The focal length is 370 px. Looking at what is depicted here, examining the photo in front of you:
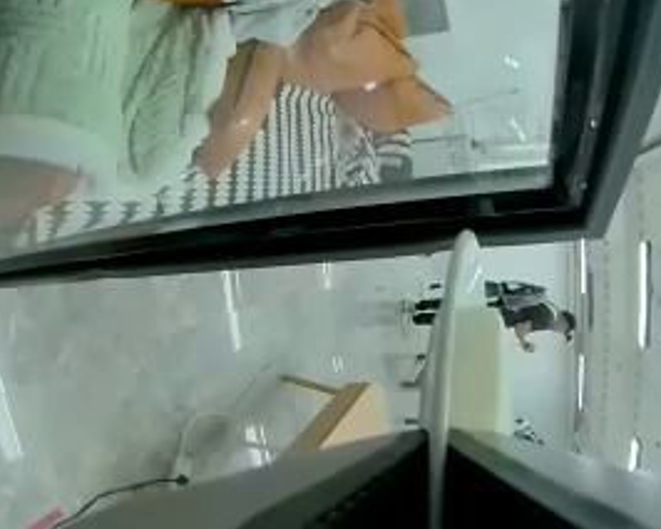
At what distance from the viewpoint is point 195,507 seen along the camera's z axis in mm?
71

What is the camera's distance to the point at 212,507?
0.07 m

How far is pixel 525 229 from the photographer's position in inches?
7.25

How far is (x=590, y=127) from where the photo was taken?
0.12 metres

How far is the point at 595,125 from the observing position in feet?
0.40

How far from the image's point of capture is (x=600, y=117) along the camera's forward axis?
116mm

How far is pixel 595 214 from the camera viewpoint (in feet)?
0.52
